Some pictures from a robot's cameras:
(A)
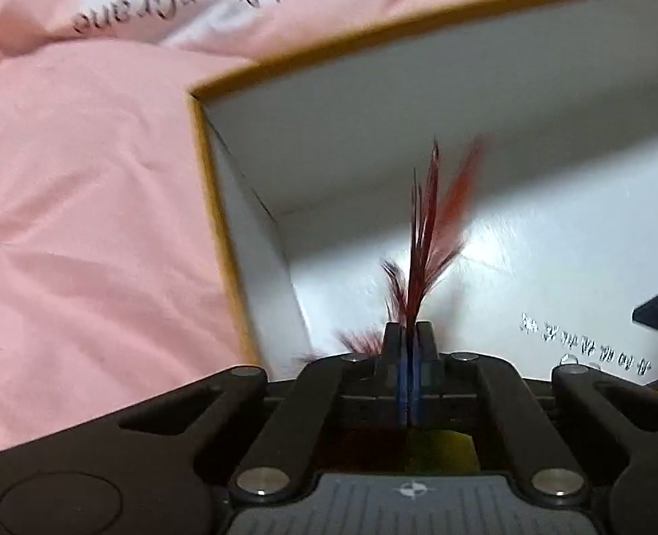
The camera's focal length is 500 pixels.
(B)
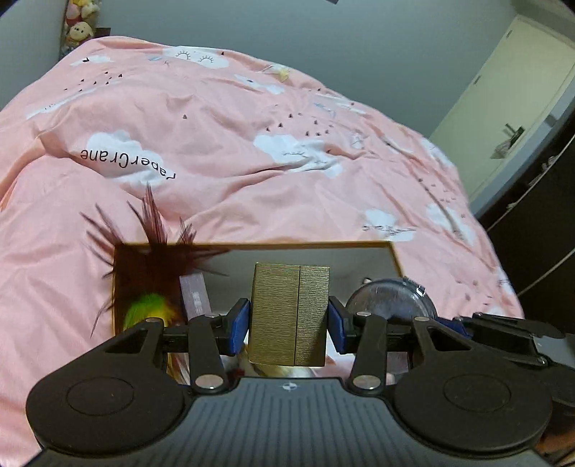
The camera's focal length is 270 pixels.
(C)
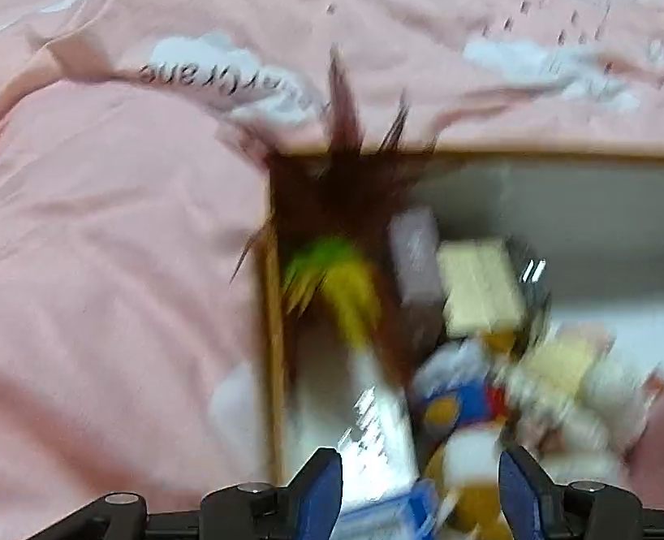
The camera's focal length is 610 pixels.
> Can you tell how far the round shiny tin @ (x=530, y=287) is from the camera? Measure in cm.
Depth: 32.4 centimeters.
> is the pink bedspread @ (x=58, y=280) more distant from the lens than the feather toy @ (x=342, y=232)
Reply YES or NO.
NO
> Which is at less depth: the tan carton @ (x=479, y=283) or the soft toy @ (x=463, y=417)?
The soft toy is closer to the camera.
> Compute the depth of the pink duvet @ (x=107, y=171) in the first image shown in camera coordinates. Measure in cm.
23.4 centimeters or so.
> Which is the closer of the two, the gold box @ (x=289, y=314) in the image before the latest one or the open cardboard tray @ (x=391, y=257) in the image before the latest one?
I'd say the gold box.
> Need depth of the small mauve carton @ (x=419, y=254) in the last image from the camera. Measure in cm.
Somewhere near 30.7 centimeters.
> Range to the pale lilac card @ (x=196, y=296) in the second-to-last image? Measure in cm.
The camera is 23.2 centimeters from the pale lilac card @ (x=196, y=296) in the second-to-last image.
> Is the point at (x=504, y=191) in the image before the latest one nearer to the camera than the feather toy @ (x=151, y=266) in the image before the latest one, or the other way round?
It's the feather toy @ (x=151, y=266) in the image before the latest one.
